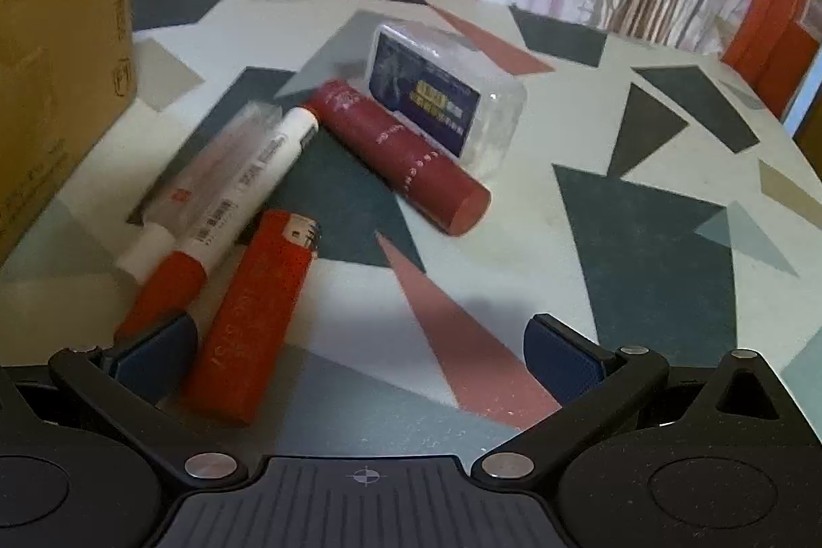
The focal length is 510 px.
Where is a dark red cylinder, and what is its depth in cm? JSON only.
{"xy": [404, 153], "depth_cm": 21.2}
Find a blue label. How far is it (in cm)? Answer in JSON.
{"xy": [445, 98], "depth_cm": 21.4}
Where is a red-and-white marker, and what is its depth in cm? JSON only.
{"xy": [222, 220], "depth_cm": 17.9}
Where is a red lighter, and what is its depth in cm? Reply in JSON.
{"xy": [256, 314], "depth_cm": 14.9}
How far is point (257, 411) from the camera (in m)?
0.142
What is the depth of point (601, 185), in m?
0.250
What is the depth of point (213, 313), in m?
0.166
